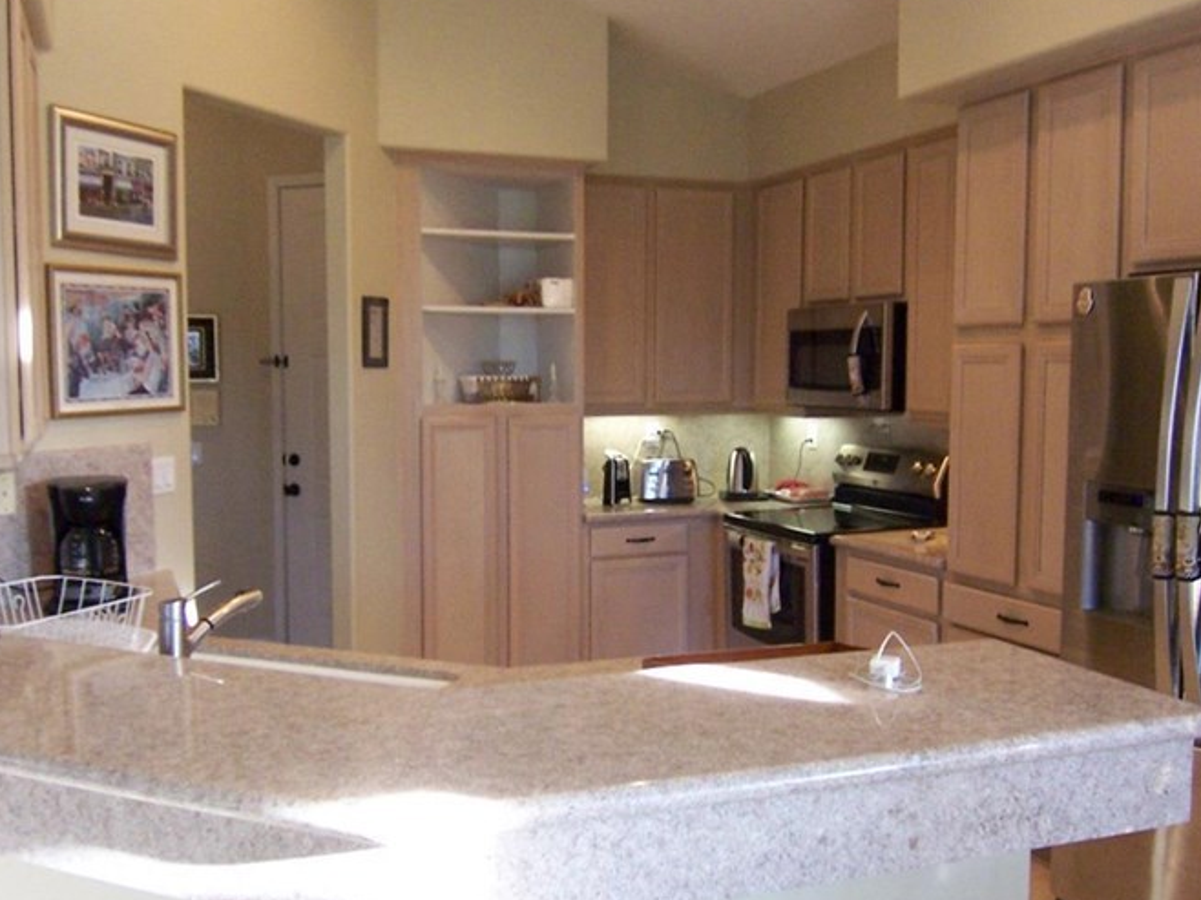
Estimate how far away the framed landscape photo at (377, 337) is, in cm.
482.8
